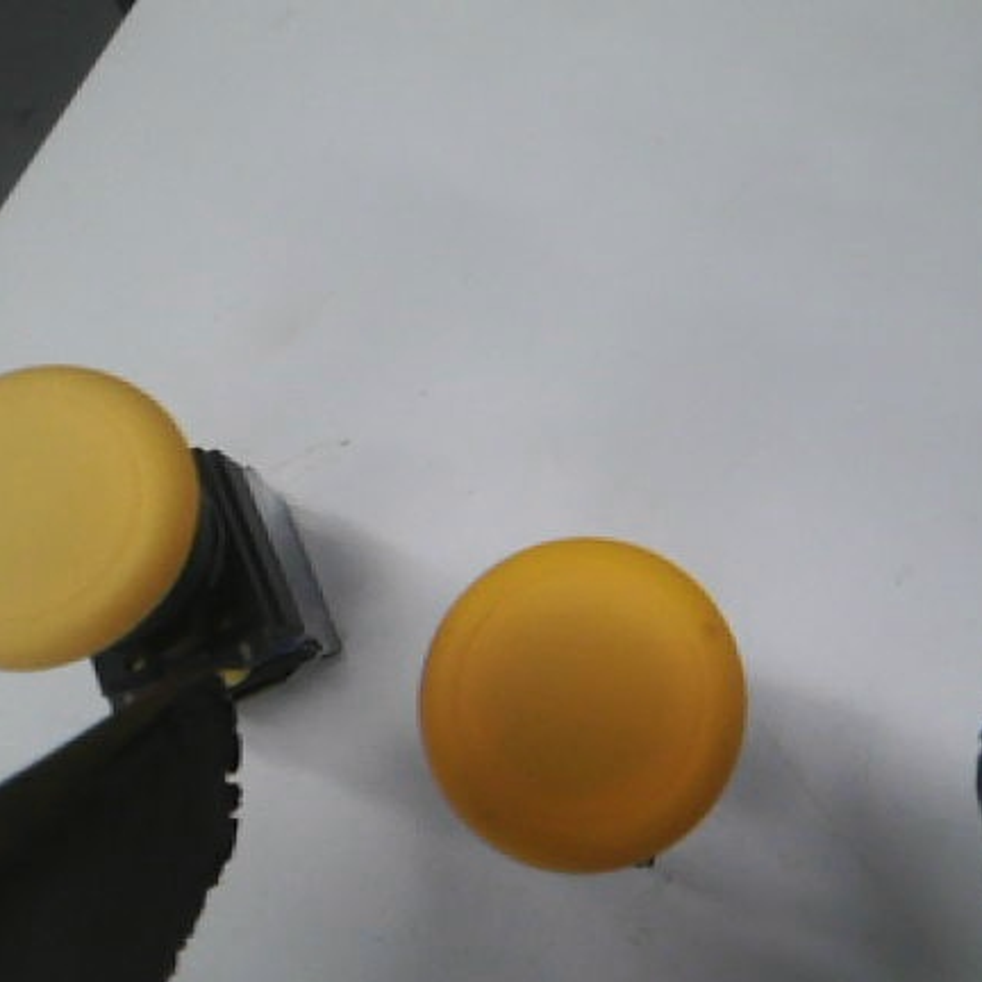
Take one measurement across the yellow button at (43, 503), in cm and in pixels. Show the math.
Actual size ≈ 3.7 cm
Opposite edges: (43, 367), (43, 667)
Apparent size = 667 - 367 = 300 px
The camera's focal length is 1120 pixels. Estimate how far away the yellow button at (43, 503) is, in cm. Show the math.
Depth = focal length × actual size / apparent size = 1120 × 3.7 / 300 = 13.8 cm
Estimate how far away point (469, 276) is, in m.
0.228
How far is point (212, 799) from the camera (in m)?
0.106
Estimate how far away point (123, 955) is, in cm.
9.0
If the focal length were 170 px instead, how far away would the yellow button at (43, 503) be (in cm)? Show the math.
Depth = focal length × actual size / apparent size = 170 × 3.7 / 300 = 2.1 cm
